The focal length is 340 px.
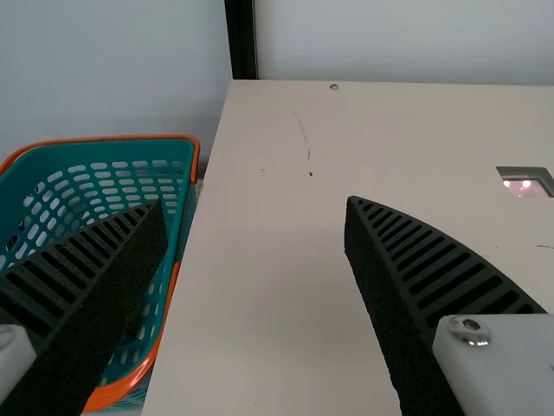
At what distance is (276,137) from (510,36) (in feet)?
1.403

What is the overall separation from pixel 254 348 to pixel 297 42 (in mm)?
479

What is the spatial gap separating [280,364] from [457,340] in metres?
0.230

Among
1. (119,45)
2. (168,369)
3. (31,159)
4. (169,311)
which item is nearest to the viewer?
(168,369)

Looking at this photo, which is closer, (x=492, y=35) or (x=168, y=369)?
(x=168, y=369)

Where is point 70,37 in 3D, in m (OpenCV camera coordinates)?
(-0.349, -0.278, 0.564)

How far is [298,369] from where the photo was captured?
0.267m

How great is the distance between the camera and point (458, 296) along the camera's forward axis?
0.263 ft

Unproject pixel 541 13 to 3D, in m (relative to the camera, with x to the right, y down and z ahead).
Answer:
(0.407, -0.291, 0.516)

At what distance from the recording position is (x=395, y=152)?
43.4cm

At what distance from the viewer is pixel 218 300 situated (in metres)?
0.306

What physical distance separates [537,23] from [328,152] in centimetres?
41.7

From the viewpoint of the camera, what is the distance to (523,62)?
570mm

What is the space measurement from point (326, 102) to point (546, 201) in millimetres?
305

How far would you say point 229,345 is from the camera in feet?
0.917

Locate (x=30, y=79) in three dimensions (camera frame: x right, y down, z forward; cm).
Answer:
(-45.7, -22.9, 62.0)

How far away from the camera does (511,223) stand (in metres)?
0.360

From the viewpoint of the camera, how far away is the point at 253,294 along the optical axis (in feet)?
1.015

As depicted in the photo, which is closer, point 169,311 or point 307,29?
point 169,311

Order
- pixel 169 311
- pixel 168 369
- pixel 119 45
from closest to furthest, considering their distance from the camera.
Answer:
pixel 168 369, pixel 169 311, pixel 119 45

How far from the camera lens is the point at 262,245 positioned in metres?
0.344

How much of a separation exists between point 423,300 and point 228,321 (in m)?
0.239

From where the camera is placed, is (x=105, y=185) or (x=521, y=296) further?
(x=105, y=185)
